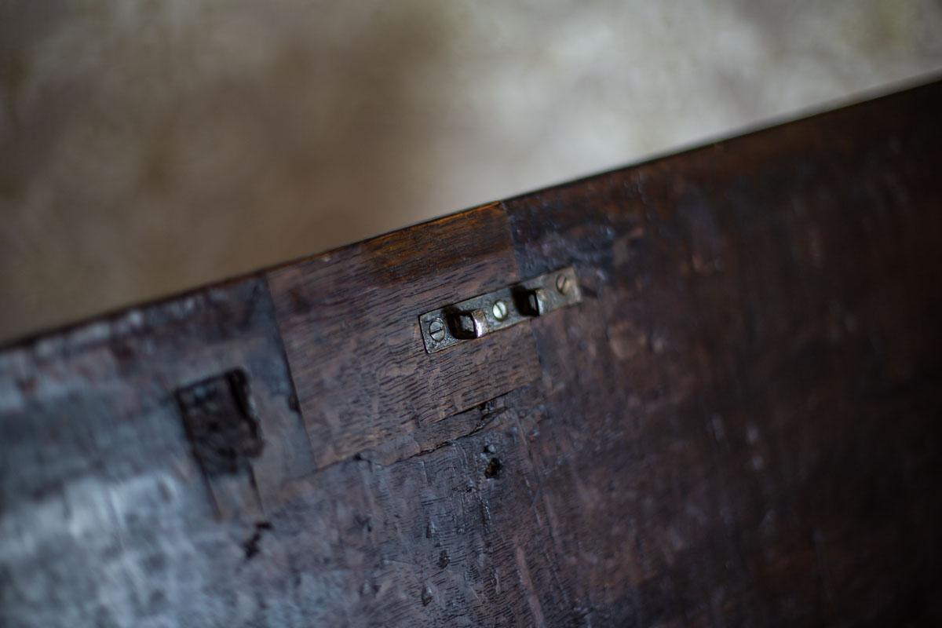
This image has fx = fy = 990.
1. Out of pixel (30, 504) and the worn wood patch located at (385, 334), which one is the farther away?
worn wood patch located at (385, 334)
2. Work out how far the rusted metal hardware located at (498, 310) is from the camera's viewpoint. (in cm) A rough figure will do. Number only.
33
3. So which is further, pixel (355, 334) or pixel (761, 424)?
pixel (761, 424)
4. How far from the camera would you say pixel (706, 331) is (cm)? A rough figure will do. Number only.
38
